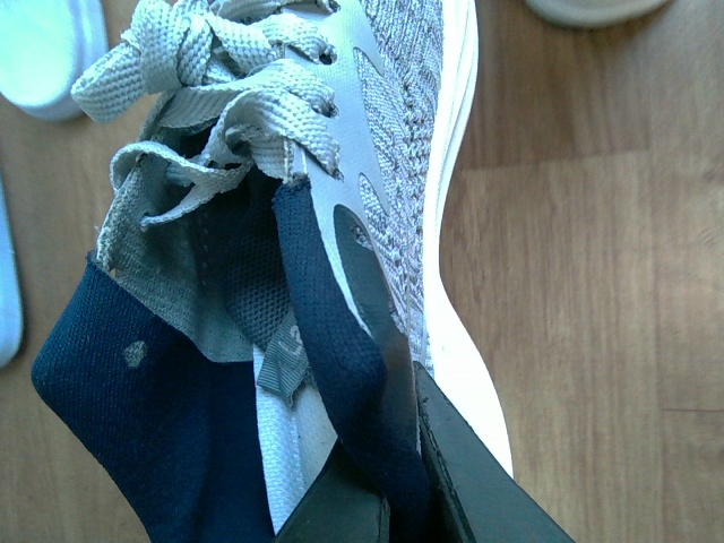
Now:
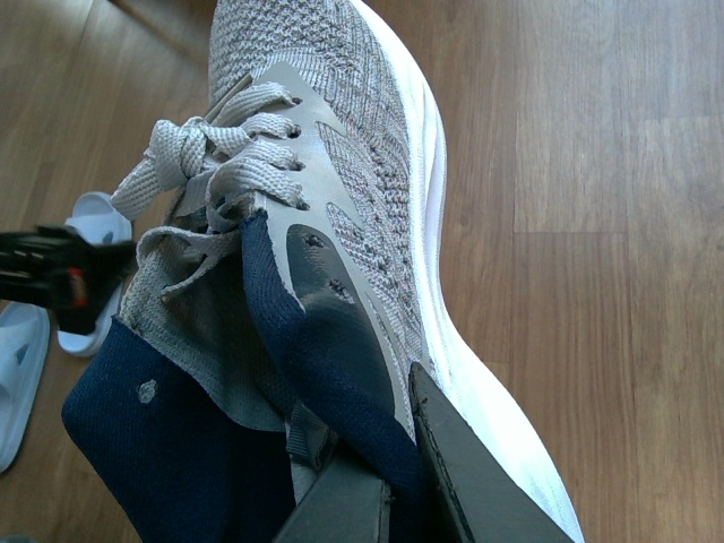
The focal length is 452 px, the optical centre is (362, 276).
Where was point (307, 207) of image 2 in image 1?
moved
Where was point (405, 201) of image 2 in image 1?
moved
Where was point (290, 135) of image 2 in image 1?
moved
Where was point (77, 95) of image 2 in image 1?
out of view
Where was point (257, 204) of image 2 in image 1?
moved
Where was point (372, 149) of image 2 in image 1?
moved
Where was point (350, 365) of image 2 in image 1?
on the gripper
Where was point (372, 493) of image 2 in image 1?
on the gripper
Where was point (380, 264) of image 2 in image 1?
moved
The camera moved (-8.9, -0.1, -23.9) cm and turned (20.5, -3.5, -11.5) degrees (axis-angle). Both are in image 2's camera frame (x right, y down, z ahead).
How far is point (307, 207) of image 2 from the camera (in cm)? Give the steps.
Match in image 1: it moved, so can't triangulate
Estimated depth ≈ 9.1 cm
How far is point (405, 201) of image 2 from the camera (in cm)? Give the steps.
Match in image 1: it moved, so can't triangulate
Estimated depth ≈ 13.6 cm
